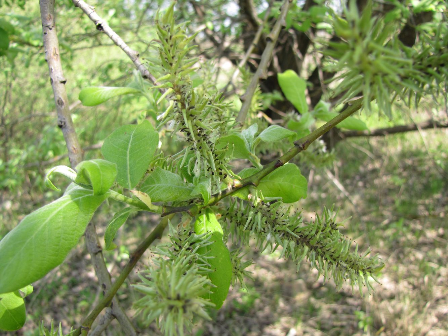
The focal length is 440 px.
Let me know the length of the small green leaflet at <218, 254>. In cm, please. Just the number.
4.1
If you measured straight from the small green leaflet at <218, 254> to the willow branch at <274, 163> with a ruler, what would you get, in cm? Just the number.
4.6
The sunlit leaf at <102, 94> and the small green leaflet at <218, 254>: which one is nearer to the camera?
small green leaflet
